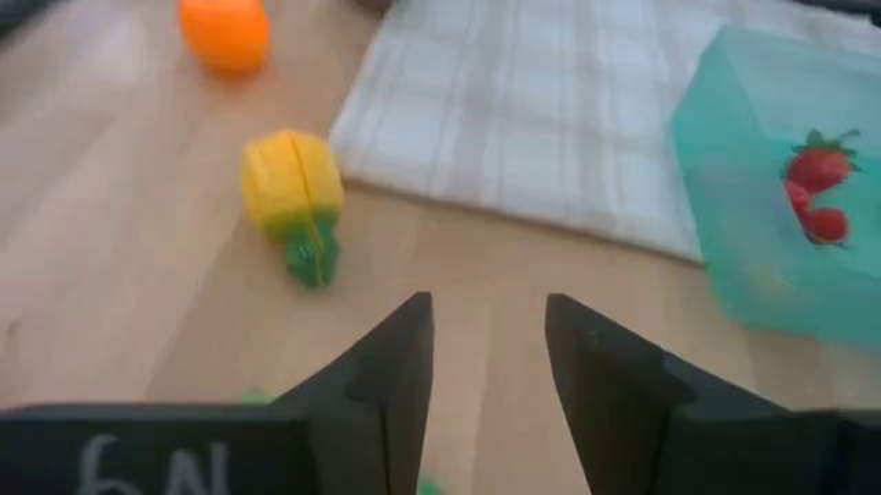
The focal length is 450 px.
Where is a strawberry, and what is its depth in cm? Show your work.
Location: (821, 167)
Edge pixels: (822, 135), (822, 190)
Apparent size = 190 - 135 = 55 px
True size ≈ 3.7 cm
Distance = focal length × true size / apparent size = 450 × 3.7 / 55 = 30.3 cm
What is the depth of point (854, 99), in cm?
31.2
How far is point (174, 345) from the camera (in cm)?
19.7
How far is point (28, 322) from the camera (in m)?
0.193
